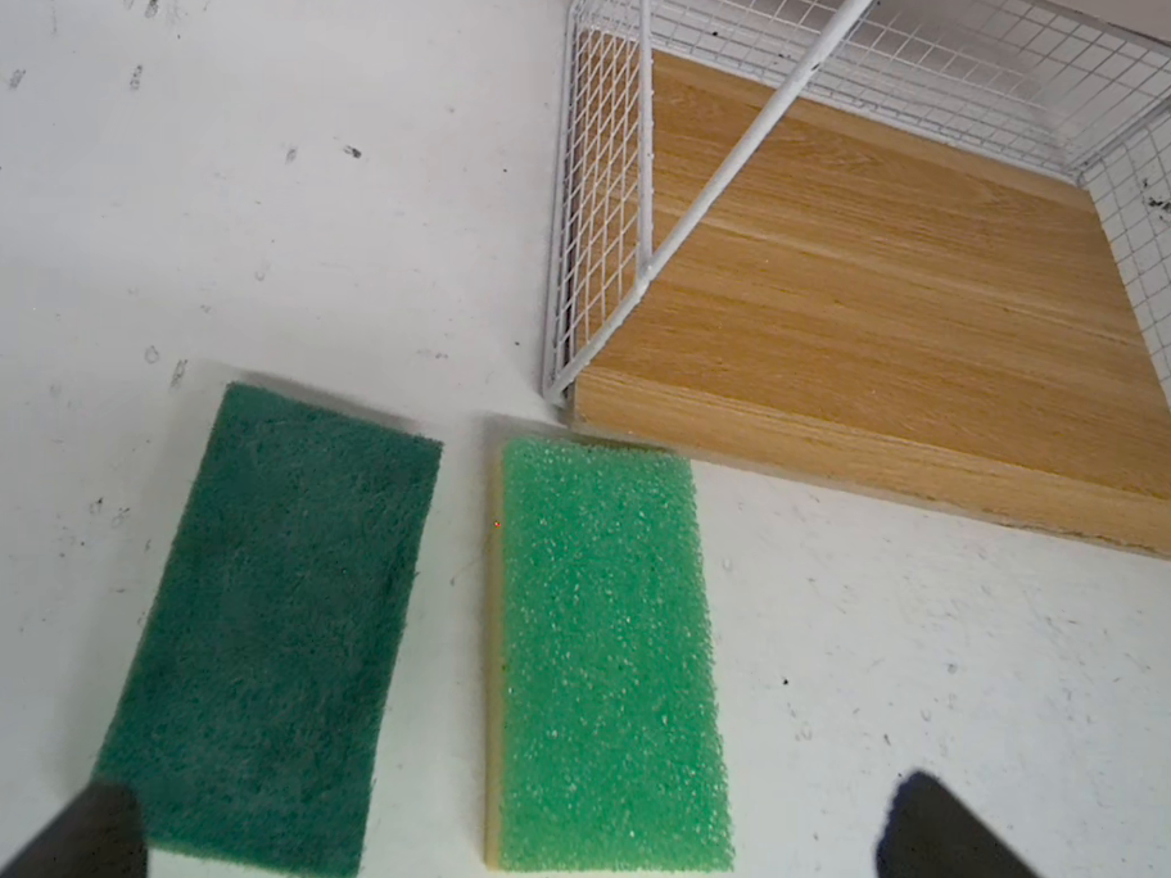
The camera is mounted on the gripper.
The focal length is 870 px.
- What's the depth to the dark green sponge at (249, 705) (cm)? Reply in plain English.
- Seen from the camera, the dark green sponge at (249, 705) lies at a depth of 22.4 cm.
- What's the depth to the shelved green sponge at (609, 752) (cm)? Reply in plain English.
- Seen from the camera, the shelved green sponge at (609, 752) lies at a depth of 24.7 cm.
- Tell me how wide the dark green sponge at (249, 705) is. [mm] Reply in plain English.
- A grasp on the dark green sponge at (249, 705) requires a jaw opening of about 65 mm.
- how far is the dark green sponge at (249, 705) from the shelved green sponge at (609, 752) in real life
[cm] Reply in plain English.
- The 3D distance between the shelved green sponge at (609, 752) and the dark green sponge at (249, 705) comes to 10.1 cm.
